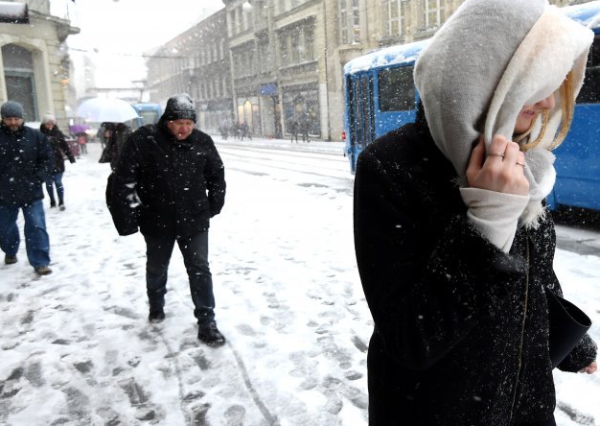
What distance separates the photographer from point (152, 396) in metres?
3.66

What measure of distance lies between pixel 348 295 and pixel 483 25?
438cm

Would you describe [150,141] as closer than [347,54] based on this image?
Yes

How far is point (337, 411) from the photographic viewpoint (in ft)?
10.9

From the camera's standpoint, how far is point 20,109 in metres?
6.75

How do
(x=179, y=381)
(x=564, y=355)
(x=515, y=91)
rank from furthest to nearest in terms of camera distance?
(x=179, y=381), (x=564, y=355), (x=515, y=91)

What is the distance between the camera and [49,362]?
4.30 metres

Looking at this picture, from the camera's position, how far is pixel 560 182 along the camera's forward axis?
8.27m

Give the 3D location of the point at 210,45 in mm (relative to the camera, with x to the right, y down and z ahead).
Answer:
(-9633, -18056, 62260)

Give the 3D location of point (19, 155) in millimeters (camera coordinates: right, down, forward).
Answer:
(-3215, -651, 6688)

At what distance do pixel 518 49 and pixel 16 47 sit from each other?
2861 centimetres

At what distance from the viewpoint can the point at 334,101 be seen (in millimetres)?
34373

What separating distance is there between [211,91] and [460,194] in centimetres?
6436

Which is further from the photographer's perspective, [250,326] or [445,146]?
[250,326]

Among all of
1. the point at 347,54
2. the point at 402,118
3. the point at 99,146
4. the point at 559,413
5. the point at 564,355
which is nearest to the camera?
the point at 564,355

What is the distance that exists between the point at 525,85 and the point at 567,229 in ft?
25.7

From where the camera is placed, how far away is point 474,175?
1.12 metres

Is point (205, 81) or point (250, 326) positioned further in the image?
point (205, 81)

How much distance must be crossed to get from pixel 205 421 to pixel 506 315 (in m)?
2.48

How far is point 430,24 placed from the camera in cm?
2757

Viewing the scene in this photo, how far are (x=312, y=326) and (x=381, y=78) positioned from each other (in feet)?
32.4

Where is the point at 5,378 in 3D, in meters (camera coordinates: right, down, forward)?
(-2.08, 1.17, 4.05)

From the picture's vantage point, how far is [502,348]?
129 cm
